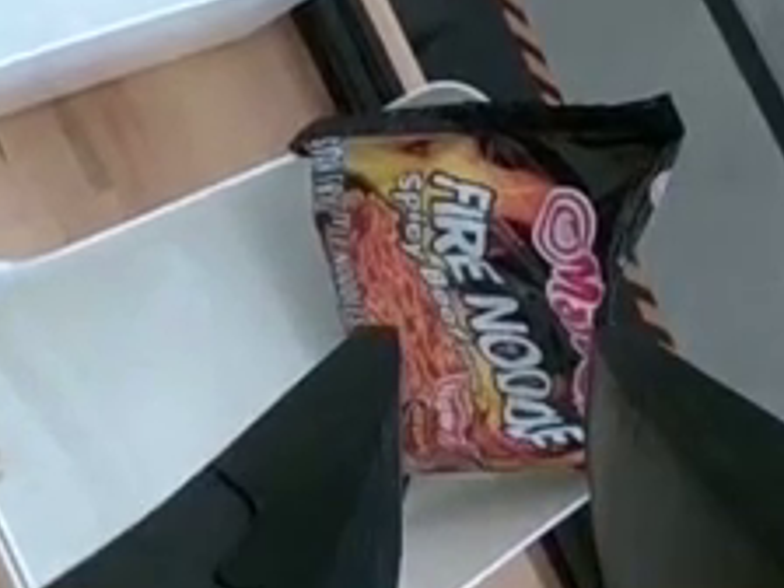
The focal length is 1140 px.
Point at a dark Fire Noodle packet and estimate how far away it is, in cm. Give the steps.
Pixel: (484, 281)
Opposite edges: (486, 99), (486, 470)
Apparent size = 470 - 99 = 371 px
True size ~ 11.5 cm
Depth = focal length * true size / apparent size = 1140 * 11.5 / 371 = 35.3 cm
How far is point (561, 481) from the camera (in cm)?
36.5
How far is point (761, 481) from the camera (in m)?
0.073
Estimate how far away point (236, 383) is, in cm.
38.3
